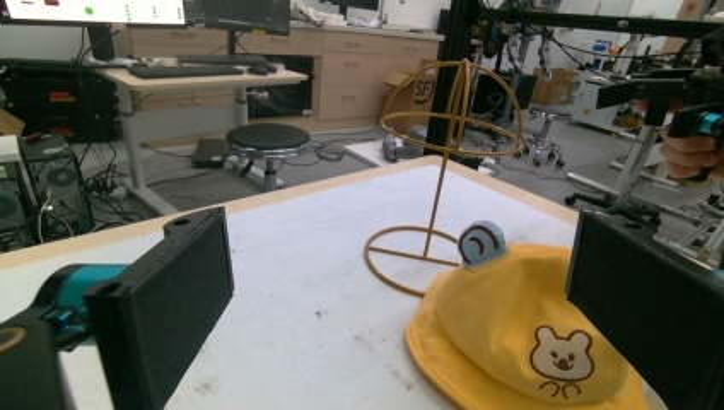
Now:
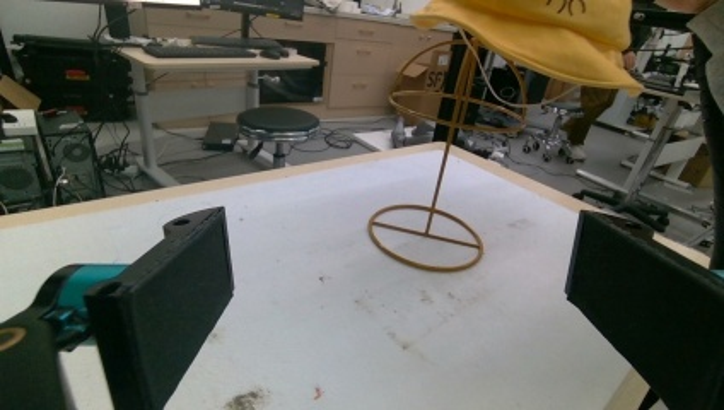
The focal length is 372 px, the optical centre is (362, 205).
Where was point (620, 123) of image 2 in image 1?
[607, 125]
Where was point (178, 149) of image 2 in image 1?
[167, 168]
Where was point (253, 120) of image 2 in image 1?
[243, 139]
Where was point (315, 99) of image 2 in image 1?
[304, 112]
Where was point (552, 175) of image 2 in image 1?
[544, 179]
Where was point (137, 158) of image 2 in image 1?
[125, 179]
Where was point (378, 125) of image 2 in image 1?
[368, 136]
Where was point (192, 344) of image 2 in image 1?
on the gripper
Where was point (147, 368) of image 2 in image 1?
on the gripper
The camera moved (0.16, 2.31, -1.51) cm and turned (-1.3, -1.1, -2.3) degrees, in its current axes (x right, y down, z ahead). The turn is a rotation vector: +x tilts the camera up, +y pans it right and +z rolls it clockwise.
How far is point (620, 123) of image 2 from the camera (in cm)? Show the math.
Match in image 1: (607, 125)
Lens distortion: small
Corrected for the turn = (607, 125) rotated by (1.3, 1.1, 2.3) degrees = (622, 125)
Shift in x = 622 - 620 = 2 px, too small to triangulate
Depth ≈ 401.9 cm
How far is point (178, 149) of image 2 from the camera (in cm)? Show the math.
Match in image 1: (167, 168)
Lens distortion: small
Corrected for the turn = (167, 168) rotated by (1.3, 1.1, 2.3) degrees = (177, 152)
Shift in y = 152 - 149 = 3 px, too small to triangulate
Depth ≈ 228.3 cm
